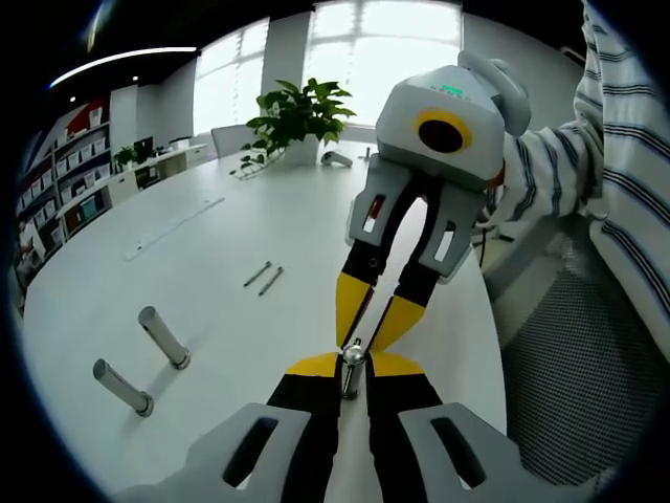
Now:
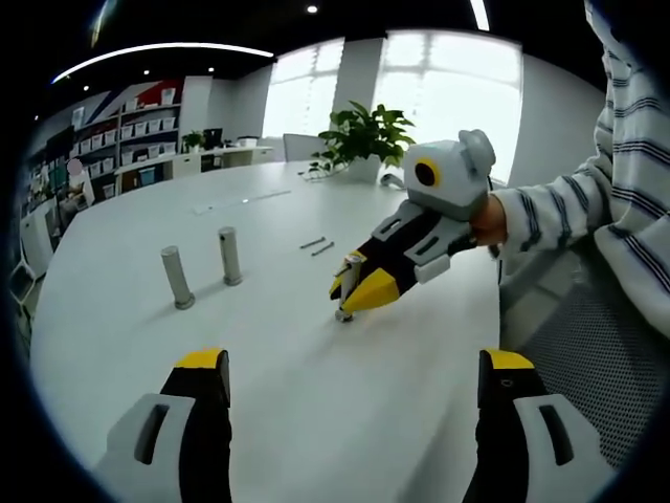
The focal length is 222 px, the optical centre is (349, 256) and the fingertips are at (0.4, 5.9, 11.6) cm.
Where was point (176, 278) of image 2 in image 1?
[121, 391]
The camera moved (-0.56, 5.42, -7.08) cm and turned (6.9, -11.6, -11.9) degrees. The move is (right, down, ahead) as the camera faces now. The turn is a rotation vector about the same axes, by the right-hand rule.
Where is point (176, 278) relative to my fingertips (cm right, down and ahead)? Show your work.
Same point in image 1: (121, 391)
Lens distortion: too large to triangulate
Depth ~ 16.8 cm
Right of the camera ~ -17.1 cm
Down from the camera ~ 2.2 cm
Offset = (right, down, depth) - fingertips = (-17.1, 2.2, 16.8) - (0.4, 5.9, 11.6) = (-17.5, -3.7, 5.2) cm
Between the fingers? no
